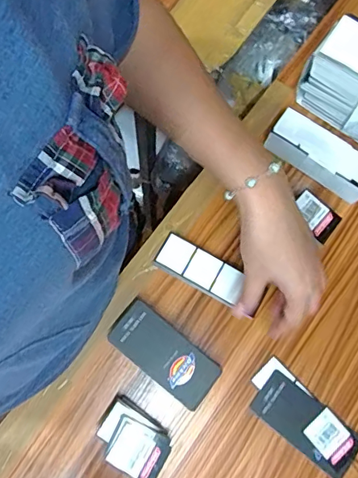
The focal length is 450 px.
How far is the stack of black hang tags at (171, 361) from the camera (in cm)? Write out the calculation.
Endpoints: (120, 315), (209, 392)
Actual size ≈ 11.8 cm
Apparent size = √((209 - 120)² + (392 - 315)²) = 118 px
Depth = focal length · actual size / apparent size = 450 · 11.8 / 118 = 45.0 cm
